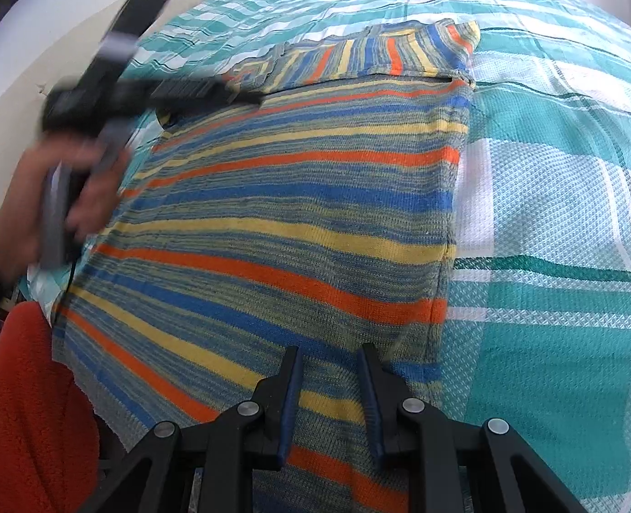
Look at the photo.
Of point (280, 313) and point (152, 180), the one farther from the camera is point (152, 180).
As the crow flies, point (357, 354) to point (221, 54) is 665 mm.
Point (221, 54) lies at roughly 481 mm from the camera.
The camera sees point (340, 85) at a depth of 210 mm.
The direct distance between point (234, 321) and point (280, 313) works out to 25 mm.
Straight-line distance, point (152, 180) to point (340, 85): 210 mm.
The camera sees point (234, 321) at a depth of 126 mm.
The camera is separated from point (357, 354) by 98 mm.
